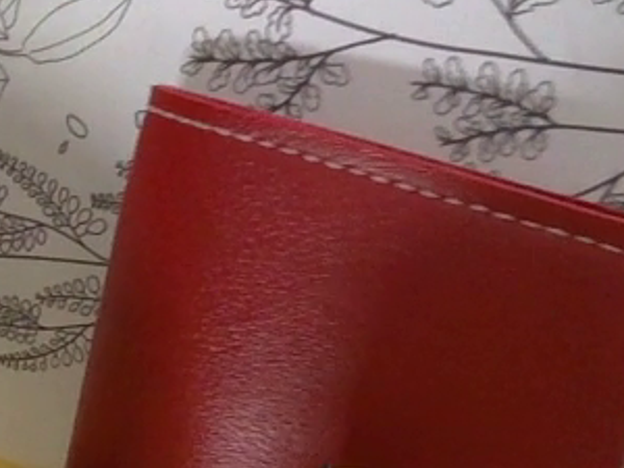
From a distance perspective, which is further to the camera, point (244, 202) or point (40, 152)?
point (40, 152)

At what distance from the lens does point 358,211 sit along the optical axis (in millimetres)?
100

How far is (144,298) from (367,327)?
31 mm

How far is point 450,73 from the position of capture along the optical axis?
0.109 meters

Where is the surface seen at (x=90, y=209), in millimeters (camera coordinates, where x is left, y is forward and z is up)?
(34, 126, 4)

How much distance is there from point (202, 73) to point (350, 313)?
0.044 metres

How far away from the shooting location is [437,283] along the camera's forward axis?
97mm

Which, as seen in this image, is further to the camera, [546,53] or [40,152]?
[40,152]

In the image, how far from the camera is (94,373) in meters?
0.117

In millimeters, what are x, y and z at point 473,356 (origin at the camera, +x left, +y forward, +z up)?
(-19, 97, -14)

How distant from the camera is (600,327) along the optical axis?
0.302ft

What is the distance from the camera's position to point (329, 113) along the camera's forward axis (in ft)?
0.375

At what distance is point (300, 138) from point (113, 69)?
0.038m

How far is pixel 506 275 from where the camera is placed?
95 millimetres

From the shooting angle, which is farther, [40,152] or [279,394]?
[40,152]

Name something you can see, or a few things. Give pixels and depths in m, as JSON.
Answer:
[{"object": "red card holder", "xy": [406, 315], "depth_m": 0.099}]

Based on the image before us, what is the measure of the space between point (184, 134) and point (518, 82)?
0.147ft

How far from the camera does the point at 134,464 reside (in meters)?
0.113
